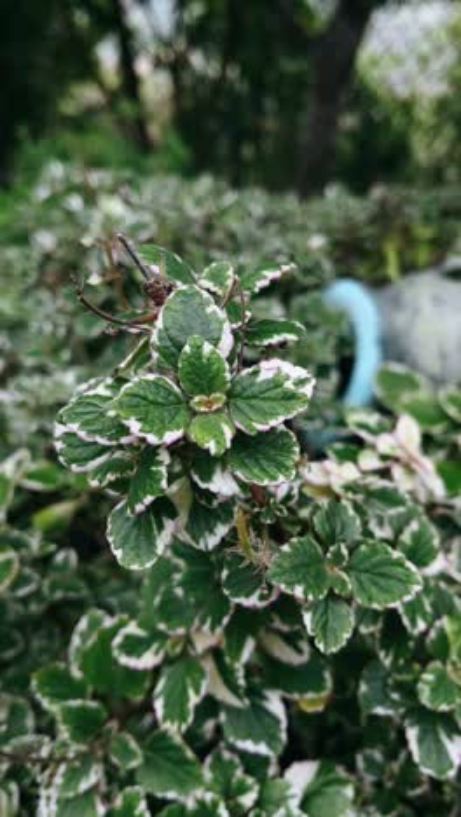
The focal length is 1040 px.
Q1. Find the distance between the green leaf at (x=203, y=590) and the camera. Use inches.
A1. 16.4 inches

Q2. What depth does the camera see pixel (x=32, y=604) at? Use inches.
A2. 19.9 inches

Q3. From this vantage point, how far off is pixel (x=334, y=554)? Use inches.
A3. 15.2 inches

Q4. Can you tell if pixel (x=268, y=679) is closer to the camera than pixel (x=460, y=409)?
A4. Yes

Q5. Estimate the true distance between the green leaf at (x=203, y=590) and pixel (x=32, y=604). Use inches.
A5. 5.0 inches

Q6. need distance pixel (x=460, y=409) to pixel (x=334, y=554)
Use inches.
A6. 6.6 inches

